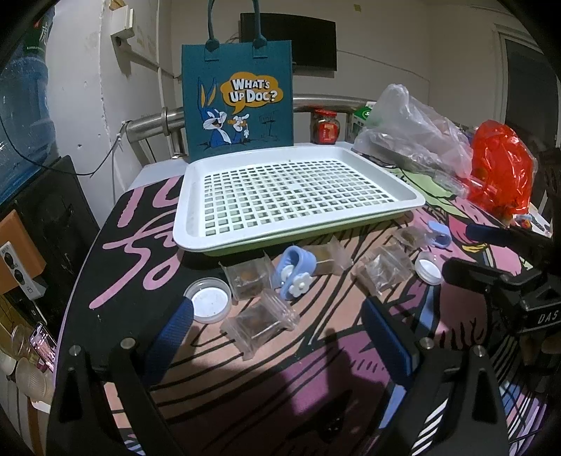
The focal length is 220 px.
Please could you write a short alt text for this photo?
Small clear, white and blue items lie in front of a white grid tray on a table, with a cartoon bag and plastic bags behind it.
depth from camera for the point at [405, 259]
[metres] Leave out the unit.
0.177
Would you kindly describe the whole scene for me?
A white tray with a grid of small openings sits on a cloth-covered table, with several small clear, white and blue items in front of it. Behind the tray are a teal bag with cartoon characters, a red jar, and clear and red plastic bags. Dark gripper parts show at the edges, and there is a dark screen on the pale wall in the background.
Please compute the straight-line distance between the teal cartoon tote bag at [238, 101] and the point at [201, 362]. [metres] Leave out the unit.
0.491
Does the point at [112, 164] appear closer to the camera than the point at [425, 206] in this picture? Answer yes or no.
No
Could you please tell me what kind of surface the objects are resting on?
They are resting on a table covered with a dark, colourfully patterned cloth.
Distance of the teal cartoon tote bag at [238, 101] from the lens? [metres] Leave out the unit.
0.414
